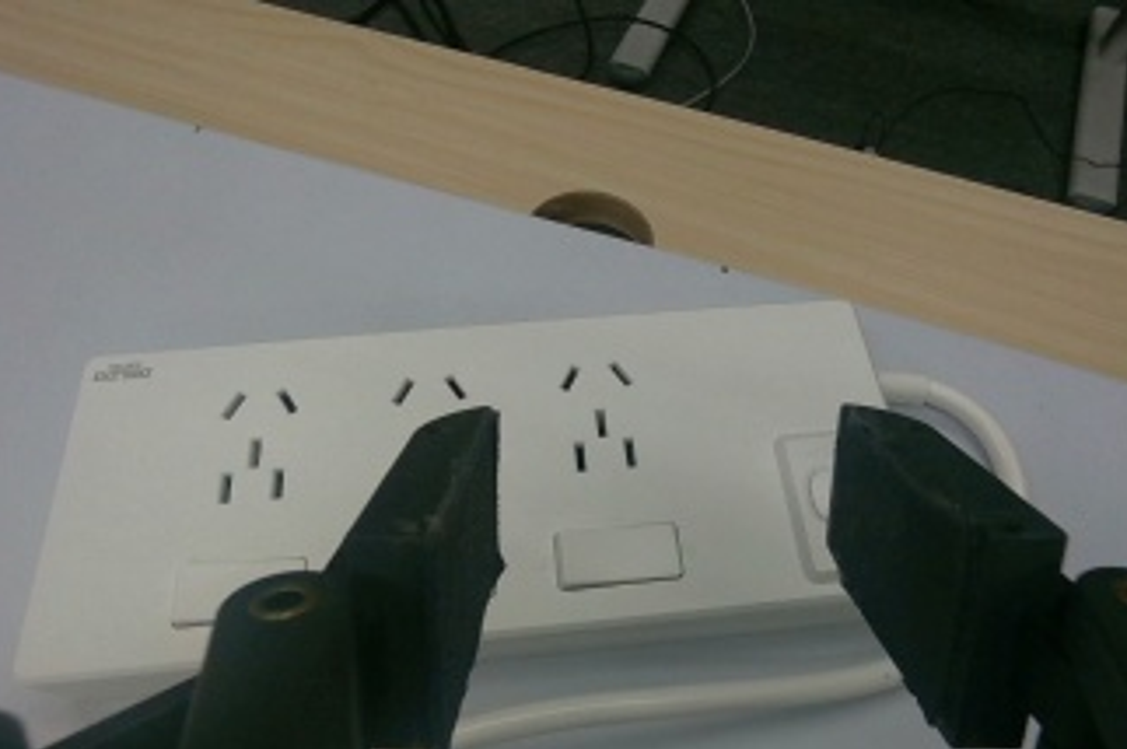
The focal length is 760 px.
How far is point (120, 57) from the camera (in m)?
0.335
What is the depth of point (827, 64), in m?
1.275
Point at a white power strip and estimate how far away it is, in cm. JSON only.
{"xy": [666, 411], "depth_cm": 19.9}
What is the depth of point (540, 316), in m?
0.244
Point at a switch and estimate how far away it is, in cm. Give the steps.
Position in the image: (607, 554)
Edges: (559, 561), (678, 551)
Size in pixels = sqrt((678 - 559)^2 + (561 - 551)^2) = 119 px
Real size ≈ 2.8 cm
Distance = focal length * real size / size in pixels = 760 * 2.8 / 119 = 17.9 cm
